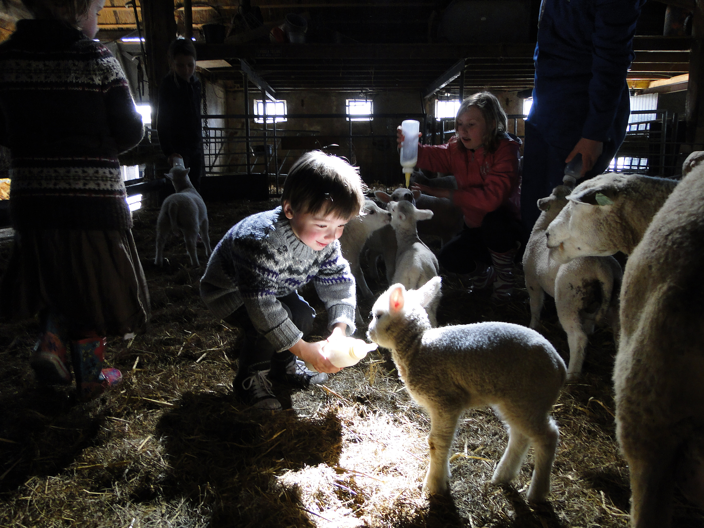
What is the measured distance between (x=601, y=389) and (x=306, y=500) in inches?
62.8

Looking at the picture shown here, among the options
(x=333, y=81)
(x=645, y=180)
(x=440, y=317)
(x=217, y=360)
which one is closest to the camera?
(x=645, y=180)

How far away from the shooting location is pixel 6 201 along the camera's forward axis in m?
2.13

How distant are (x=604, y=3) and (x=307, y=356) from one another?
2.34 metres

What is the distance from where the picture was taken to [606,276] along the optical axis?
7.20 ft

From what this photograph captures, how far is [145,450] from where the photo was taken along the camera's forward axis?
72.1 inches

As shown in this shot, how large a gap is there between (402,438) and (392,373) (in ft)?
1.95

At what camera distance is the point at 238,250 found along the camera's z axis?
186 centimetres

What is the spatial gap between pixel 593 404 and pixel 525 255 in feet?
3.50

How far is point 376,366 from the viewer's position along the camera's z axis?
8.33ft

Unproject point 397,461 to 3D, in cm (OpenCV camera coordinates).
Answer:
(18, 78, 175)

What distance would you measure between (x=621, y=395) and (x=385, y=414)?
127cm

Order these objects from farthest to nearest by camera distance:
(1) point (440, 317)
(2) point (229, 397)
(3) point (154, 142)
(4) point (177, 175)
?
(3) point (154, 142) > (4) point (177, 175) > (1) point (440, 317) > (2) point (229, 397)

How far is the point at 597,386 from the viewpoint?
7.41ft

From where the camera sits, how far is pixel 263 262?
1.84m

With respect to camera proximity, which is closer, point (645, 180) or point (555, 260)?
point (645, 180)

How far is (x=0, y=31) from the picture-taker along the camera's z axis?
7648 mm

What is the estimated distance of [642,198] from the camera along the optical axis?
1.68 meters

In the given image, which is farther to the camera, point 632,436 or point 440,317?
point 440,317

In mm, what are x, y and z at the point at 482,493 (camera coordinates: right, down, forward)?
(465, 817, 1571)

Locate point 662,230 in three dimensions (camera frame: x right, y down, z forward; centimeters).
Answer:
(66, -7, 94)

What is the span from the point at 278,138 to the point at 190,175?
4457mm

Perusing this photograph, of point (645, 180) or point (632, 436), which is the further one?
point (645, 180)
